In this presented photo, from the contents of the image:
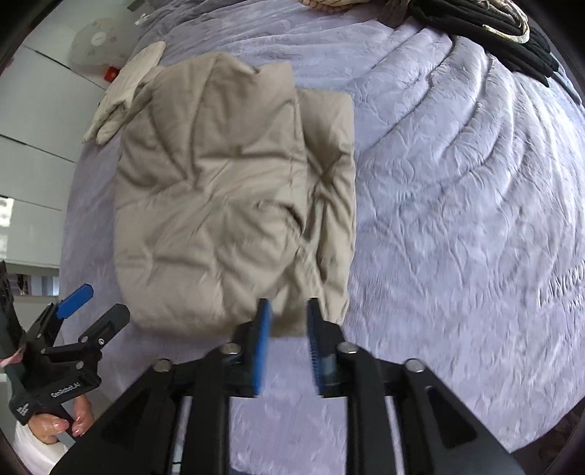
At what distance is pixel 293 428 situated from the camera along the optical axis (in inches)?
6.66

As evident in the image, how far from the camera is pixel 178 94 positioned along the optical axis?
0.150m

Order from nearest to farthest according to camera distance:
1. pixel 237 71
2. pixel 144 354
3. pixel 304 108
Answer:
pixel 237 71
pixel 304 108
pixel 144 354

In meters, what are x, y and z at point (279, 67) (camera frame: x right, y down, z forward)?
(-0.006, -0.160, 0.150)

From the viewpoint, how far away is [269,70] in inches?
5.74

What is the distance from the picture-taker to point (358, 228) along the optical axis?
195mm

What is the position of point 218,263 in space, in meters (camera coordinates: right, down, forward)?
(-0.052, 0.011, 0.165)

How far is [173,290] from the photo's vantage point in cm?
16.7

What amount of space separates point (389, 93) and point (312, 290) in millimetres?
253

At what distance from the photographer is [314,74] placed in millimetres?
254

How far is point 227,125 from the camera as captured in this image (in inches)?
6.34

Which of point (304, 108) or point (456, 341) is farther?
point (304, 108)

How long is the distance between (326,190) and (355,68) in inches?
8.73

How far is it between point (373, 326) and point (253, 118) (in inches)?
7.89

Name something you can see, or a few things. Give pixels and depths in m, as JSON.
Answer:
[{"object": "folded beige puffer jacket", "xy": [219, 197], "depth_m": 0.172}, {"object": "cream folded garment", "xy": [124, 95], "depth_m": 0.400}, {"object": "lavender quilted bedspread", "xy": [457, 205], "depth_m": 0.157}]

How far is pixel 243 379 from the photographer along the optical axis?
0.205 feet

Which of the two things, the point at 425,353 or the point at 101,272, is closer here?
the point at 425,353

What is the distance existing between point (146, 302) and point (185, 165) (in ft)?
0.416
